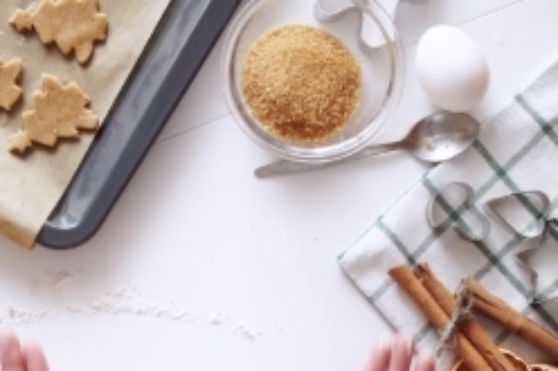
range the metal spoon seen at [417, 145] to the spot at pixel [212, 205]:
5 in.
the metal spoon depth value:
37 in.
dist the spot at pixel [347, 360] to the spot at pixel [430, 270]:
3 in.
the spot at pixel [347, 345] camera distance:
37 in.
the spot at pixel [212, 205] camera distance:
37 in.
depth to the spot at pixel [347, 360]:
37 in.
